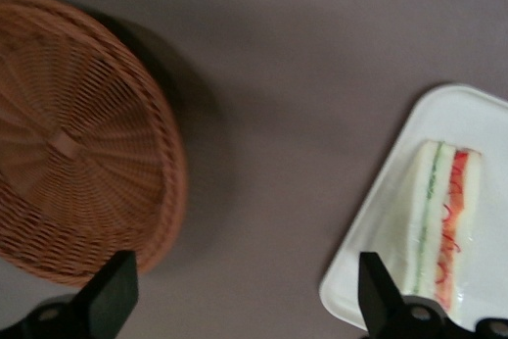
Tell me if the round reddish-brown wicker basket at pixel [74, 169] is further right than the fingers. (yes/no)
No
How deep is the round reddish-brown wicker basket relative to the fingertips, in the gripper's pointing direction?
23.7 cm
